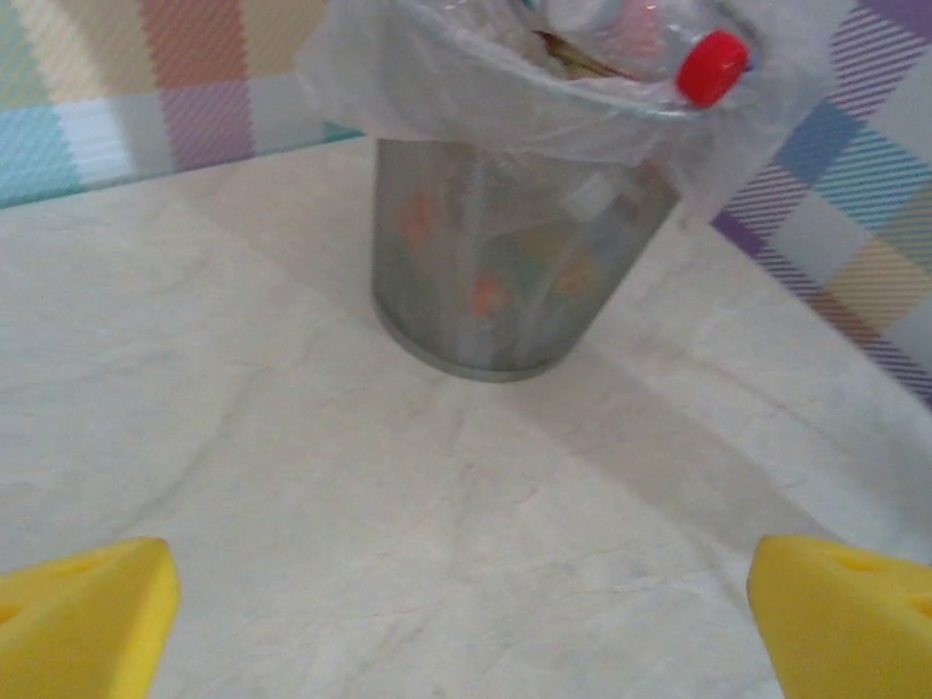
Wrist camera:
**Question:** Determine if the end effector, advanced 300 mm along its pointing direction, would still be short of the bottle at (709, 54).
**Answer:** no

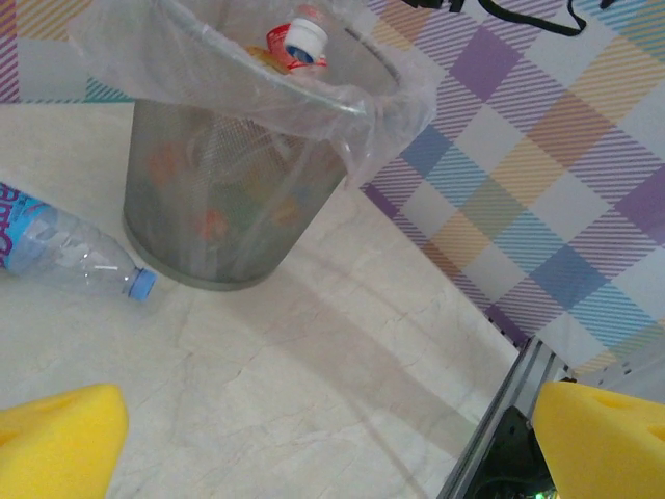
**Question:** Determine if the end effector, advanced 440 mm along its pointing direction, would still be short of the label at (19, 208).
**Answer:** no

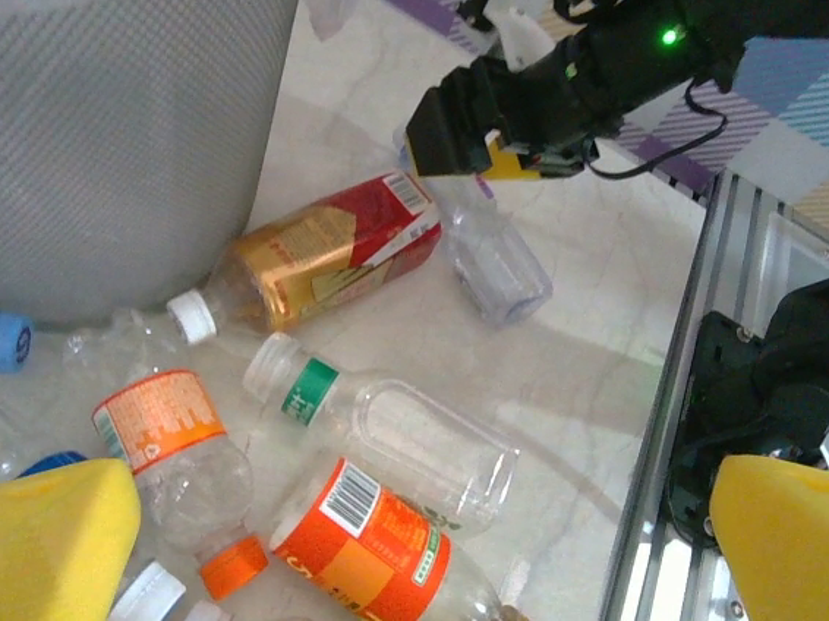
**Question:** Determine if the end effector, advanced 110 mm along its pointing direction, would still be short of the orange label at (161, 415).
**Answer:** yes

